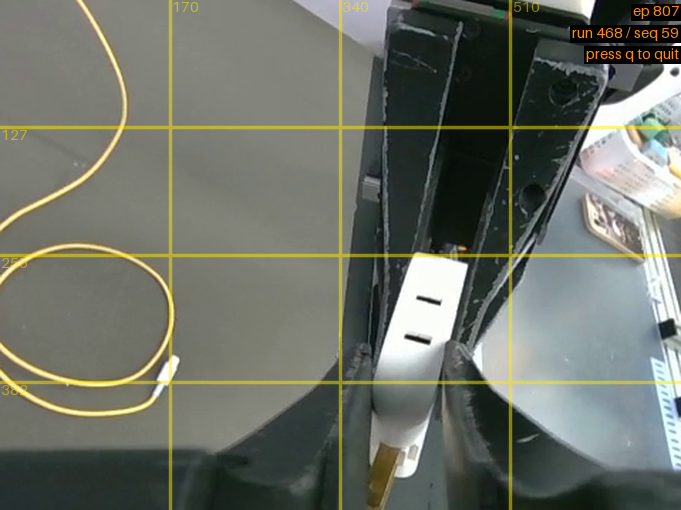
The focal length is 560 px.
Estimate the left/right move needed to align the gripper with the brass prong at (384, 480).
left: 0.2 inches
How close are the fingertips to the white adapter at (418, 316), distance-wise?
0.4 inches
